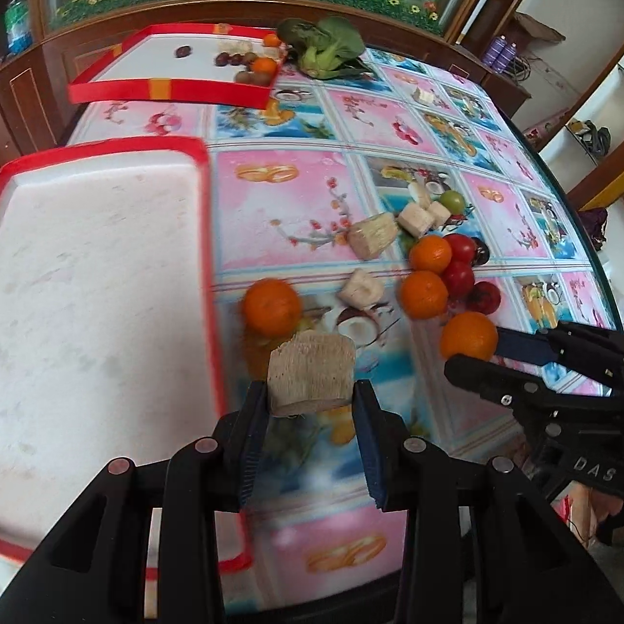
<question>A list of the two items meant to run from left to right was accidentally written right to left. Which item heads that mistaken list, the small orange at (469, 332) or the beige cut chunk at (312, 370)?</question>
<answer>the small orange</answer>
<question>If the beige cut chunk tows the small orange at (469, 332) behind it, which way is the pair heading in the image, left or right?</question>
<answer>left</answer>
